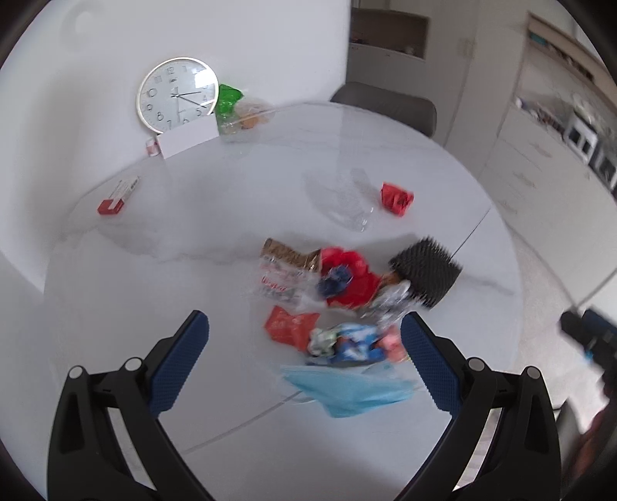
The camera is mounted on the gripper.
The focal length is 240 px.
estimated depth of the spot at pixel (191, 354) = 8.9cm
which farther the spot at pixel (443, 377) vs the spot at pixel (355, 73) = the spot at pixel (355, 73)
more remote of the spot at pixel (149, 375) and the spot at pixel (386, 448) = the spot at pixel (386, 448)
range delta the spot at pixel (304, 216) minus the spot at pixel (290, 346) = 13.9cm
straight-line distance the spot at pixel (304, 216) to the spot at pixel (191, 354) = 36.0cm
spatial distance the spot at pixel (386, 448) to the spot at pixel (355, 73) = 268.0cm
true distance the spot at pixel (149, 375) to the spot at pixel (290, 346) = 24.6cm
